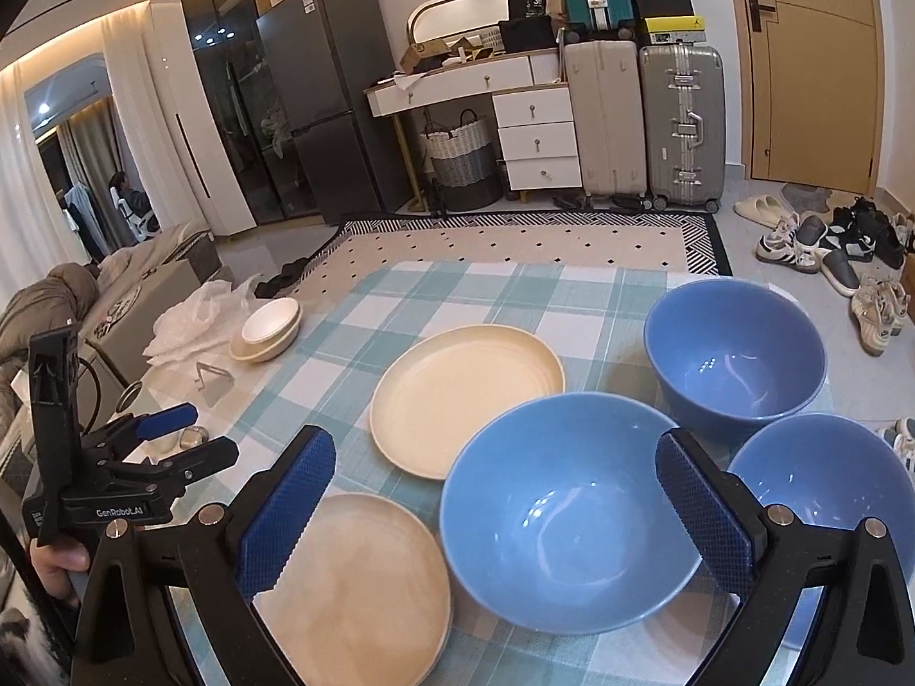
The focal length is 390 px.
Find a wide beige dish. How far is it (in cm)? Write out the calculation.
Position in the image: (461, 377)
Edge pixels: (379, 449), (533, 335)
Size in the image = sqrt((533 - 379)^2 + (449 - 335)^2) = 192 px
Real size: about 23.1 cm
Depth = focal length * real size / size in the image = 390 * 23.1 / 192 = 46.9 cm
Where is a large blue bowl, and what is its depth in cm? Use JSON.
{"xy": [564, 534], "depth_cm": 30.6}
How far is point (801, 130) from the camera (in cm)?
173.0
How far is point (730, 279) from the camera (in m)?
0.388
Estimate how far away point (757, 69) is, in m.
1.621
